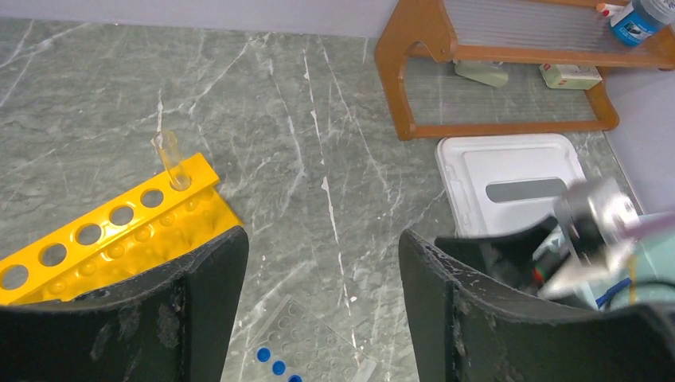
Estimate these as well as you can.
depth reading for the surface at [486, 304]: 2.8 in
the surface at [485, 28] range from camera: 19.1 in
measured depth of the surface at [267, 163]: 19.4 in
further back: the surface at [56, 294] or the surface at [492, 126]: The surface at [492, 126]
